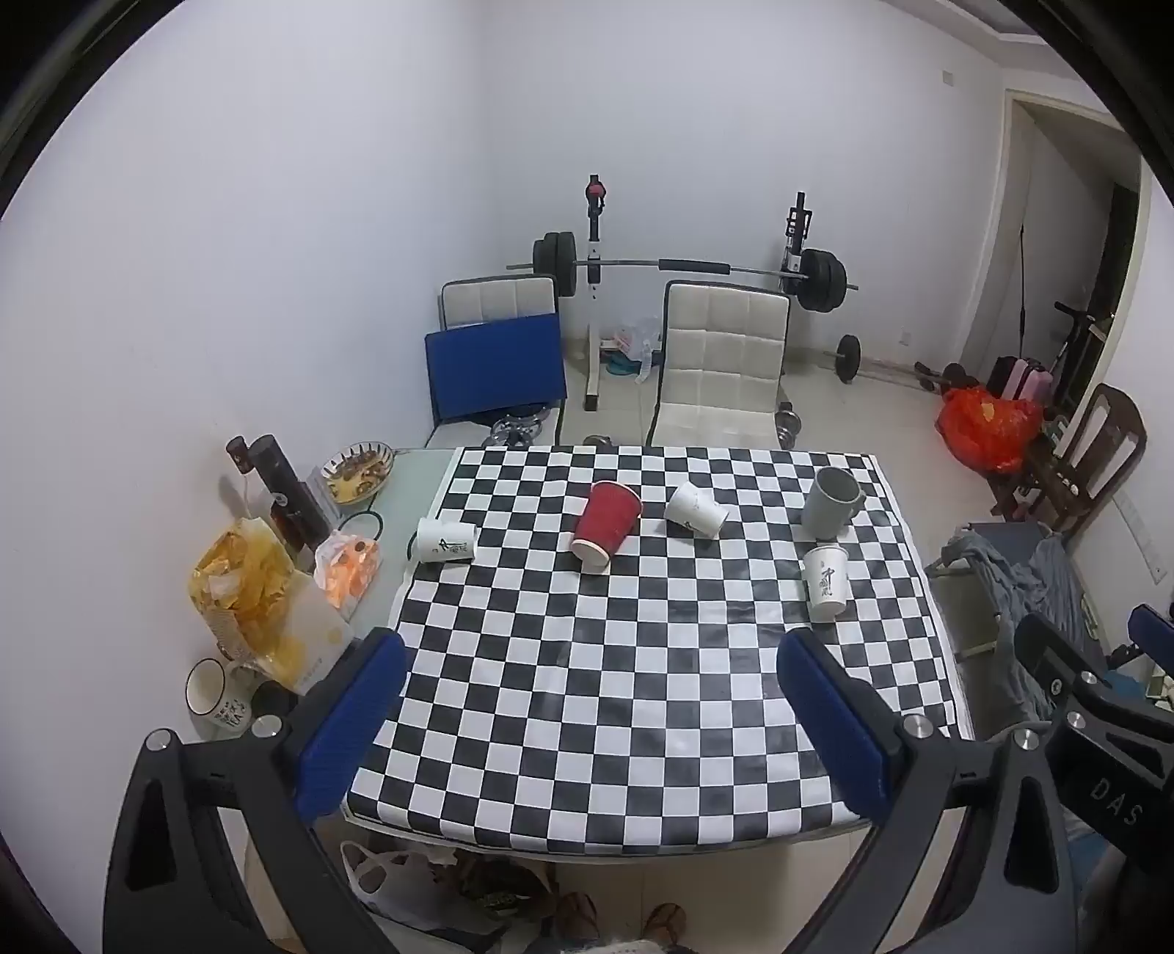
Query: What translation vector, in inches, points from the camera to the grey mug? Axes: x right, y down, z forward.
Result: 14.9, 0.3, 25.5
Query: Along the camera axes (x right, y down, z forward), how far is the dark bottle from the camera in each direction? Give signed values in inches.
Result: -18.4, -0.7, 22.5
